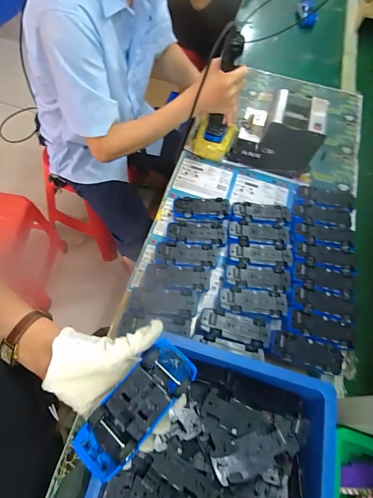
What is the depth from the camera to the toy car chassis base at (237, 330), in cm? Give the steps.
Opposite edges: (198, 320), (269, 336)
Actual size across the line of sight: about 13.2 cm
Size in pixels = sqrt((269 - 198)^2 + (336 - 320)^2) = 73 px
Focal length: about 310 px
Depth = focal length * actual size / size in pixels = 310 * 13.2 / 73 = 56.1 cm
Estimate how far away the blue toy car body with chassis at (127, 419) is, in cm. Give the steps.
Opposite edges: (180, 351), (86, 468)
Actual size across the line of sight: about 14.8 cm
Size in pixels = sqrt((180 - 86)^2 + (468 - 351)^2) = 150 px
Depth = focal length * actual size / size in pixels = 310 * 14.8 / 150 = 30.6 cm
